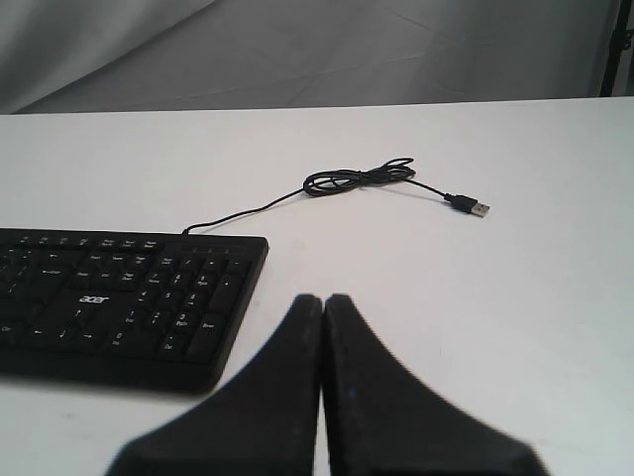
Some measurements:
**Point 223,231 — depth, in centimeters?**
45.7

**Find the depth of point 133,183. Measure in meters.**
0.545

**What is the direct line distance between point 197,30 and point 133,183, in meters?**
0.597

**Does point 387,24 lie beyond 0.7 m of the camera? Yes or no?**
Yes

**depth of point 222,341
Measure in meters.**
0.321

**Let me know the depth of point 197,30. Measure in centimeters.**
102.4

